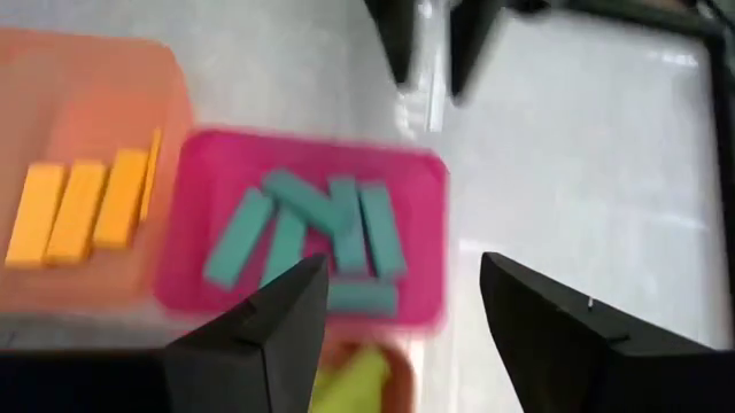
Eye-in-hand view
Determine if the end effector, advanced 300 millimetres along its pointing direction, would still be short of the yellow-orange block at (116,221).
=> no
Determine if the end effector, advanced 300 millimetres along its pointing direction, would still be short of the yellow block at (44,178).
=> no
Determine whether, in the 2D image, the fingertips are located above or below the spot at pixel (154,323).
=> The fingertips appear above the spot at pixel (154,323) in the 2D image.
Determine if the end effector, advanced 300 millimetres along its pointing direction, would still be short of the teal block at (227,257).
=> no
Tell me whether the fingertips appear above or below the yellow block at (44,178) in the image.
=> The fingertips appear below the yellow block at (44,178) in the image.
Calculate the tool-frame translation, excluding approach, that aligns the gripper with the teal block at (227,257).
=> Move 11.8 centimetres left and 8.1 centimetres down.
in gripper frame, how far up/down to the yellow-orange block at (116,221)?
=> You'd move 5.2 centimetres down.
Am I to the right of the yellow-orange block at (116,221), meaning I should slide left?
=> yes
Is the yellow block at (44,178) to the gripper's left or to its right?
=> Left, that's it.
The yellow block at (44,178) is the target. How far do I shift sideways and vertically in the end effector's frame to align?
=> Move 25.7 centimetres left and 2.2 centimetres down.
